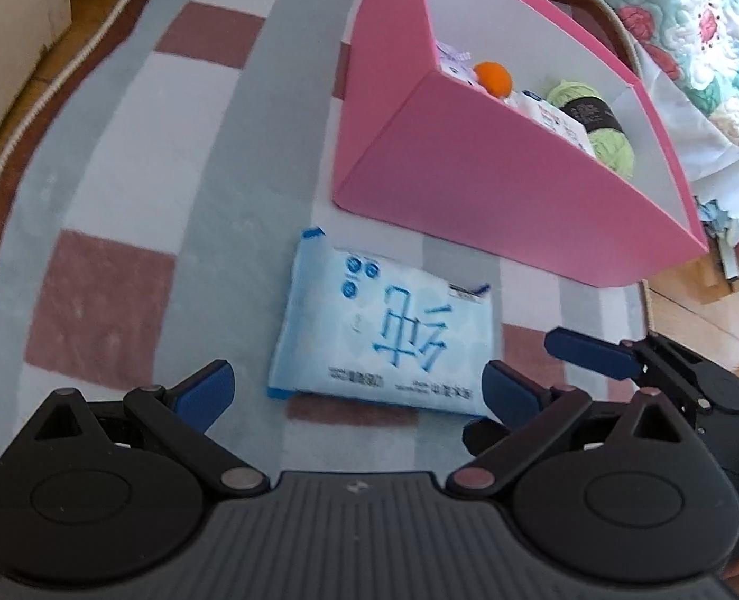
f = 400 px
Point (239,251) lies at roughly 18.8 cm from the camera.
The 3D distance between point (636,116) and point (419,327) comes to 33.0 cm.
Point (64,31) lies at roughly 16.2 cm from the camera.
Between point (636,116) and point (456,217), the one closer to the camera is point (456,217).
The segment joining point (456,217) and point (260,34) has a length of 19.3 cm.
The distance between the camera and point (227,47) comes out to 21.5 cm.
